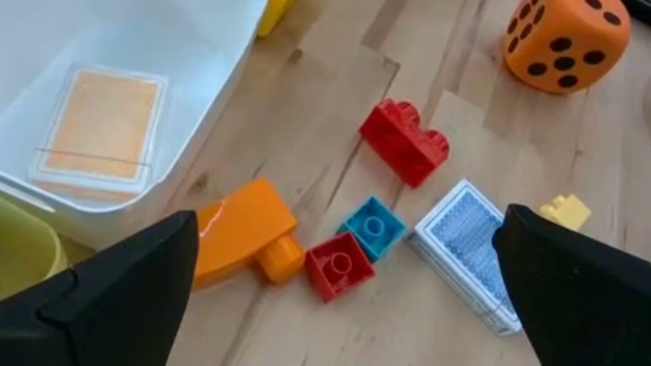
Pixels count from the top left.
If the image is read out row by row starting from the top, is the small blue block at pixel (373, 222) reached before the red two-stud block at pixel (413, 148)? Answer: No
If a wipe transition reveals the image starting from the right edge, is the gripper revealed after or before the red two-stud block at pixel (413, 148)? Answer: After
